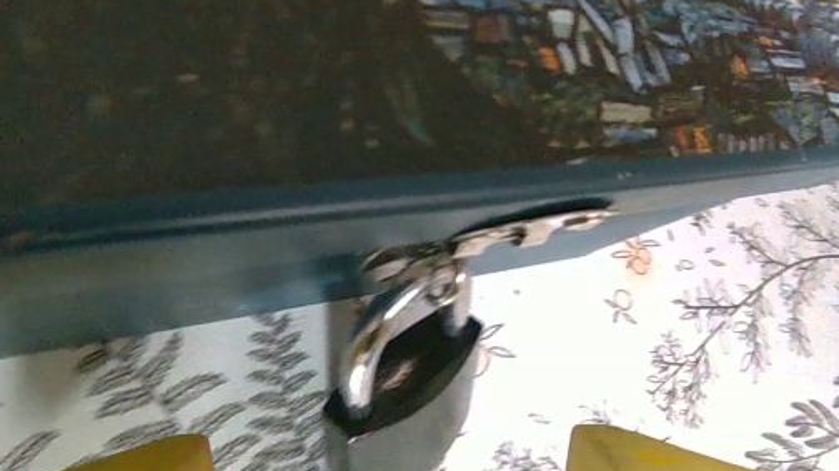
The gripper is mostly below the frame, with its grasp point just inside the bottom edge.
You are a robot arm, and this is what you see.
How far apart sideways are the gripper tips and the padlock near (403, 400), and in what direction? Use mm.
right: 2

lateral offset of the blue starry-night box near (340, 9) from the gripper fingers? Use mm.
left: 5

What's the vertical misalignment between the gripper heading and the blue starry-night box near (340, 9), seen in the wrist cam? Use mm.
up: 64

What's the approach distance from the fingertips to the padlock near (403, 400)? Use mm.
10

